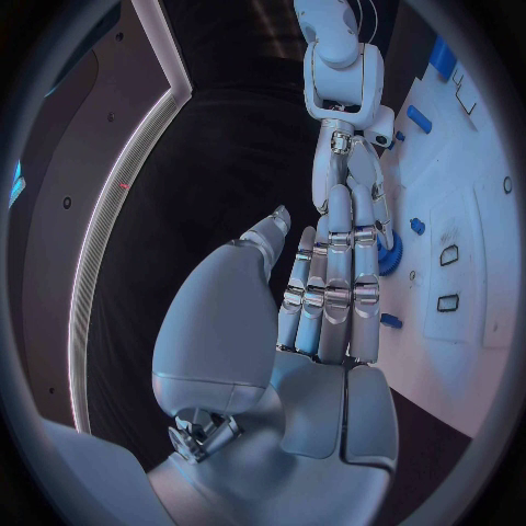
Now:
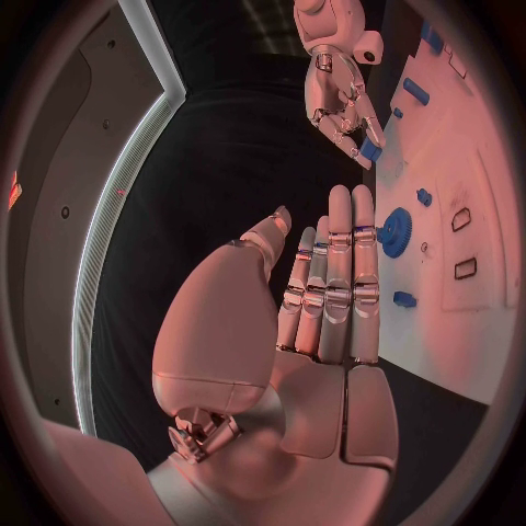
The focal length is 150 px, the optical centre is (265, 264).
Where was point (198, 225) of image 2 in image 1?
[200, 225]
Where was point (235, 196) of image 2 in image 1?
[236, 199]
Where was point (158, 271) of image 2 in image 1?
[158, 267]
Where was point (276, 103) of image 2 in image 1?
[282, 107]
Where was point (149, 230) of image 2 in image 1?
[151, 226]
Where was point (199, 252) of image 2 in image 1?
[200, 252]
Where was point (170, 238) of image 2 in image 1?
[171, 235]
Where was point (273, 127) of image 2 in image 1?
[277, 132]
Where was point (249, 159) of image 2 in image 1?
[252, 163]
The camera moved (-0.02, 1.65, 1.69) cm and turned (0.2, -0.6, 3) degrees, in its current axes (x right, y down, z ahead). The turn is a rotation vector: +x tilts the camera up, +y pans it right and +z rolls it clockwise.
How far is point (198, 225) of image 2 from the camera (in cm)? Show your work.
Same point in image 1: (200, 225)
Lens distortion: small
Without the rotation = (200, 225) rotated by (-0.2, 0.6, -3) degrees = (200, 229)
Shift in y = 229 - 225 = 4 px, too small to triangulate
Depth: about 65.9 cm
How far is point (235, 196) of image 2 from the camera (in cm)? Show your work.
Same point in image 1: (236, 199)
Lens distortion: too large to triangulate
Depth: about 66.8 cm
